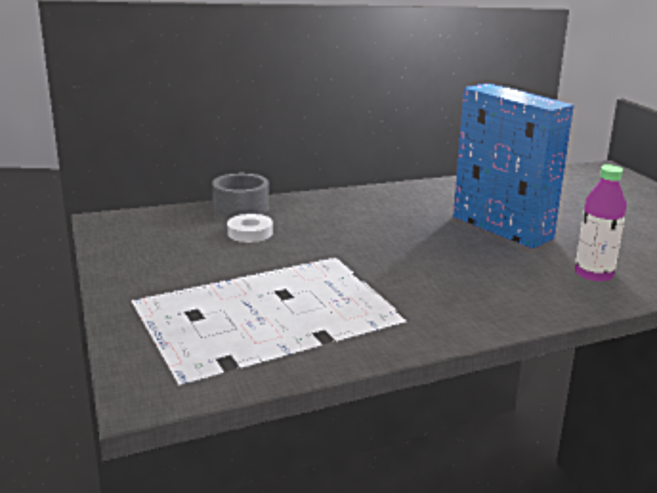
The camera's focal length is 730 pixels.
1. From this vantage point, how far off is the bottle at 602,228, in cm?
102.7 cm
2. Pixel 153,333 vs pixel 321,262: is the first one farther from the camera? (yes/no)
No
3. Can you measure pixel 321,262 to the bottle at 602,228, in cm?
42.1 cm
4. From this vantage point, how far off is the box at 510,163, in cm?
115.2 cm
